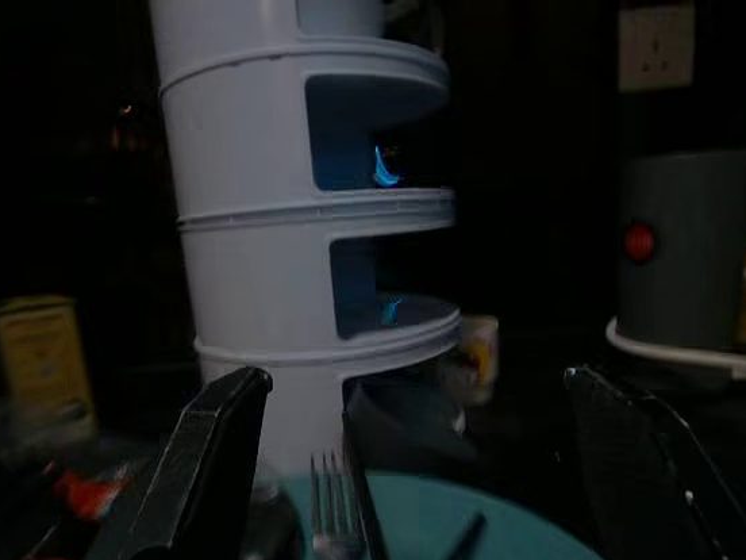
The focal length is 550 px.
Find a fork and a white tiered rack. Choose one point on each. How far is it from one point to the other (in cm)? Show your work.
Fork: at (338, 540), depth ≈ 24.1 cm
White tiered rack: at (277, 88), depth ≈ 36.3 cm
Difference across the image ≈ 25.3 cm
Depth difference = 36.3 - 24.1 = 12.2 cm
Distance = sqrt(difference across the image^2 + depth difference^2) = sqrt(25.3^2 + 12.2^2) = 28.1 cm
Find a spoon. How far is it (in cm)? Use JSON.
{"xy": [272, 547], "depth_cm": 22.7}
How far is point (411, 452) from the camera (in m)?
0.33
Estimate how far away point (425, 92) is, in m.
0.43
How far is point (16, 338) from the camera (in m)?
0.49
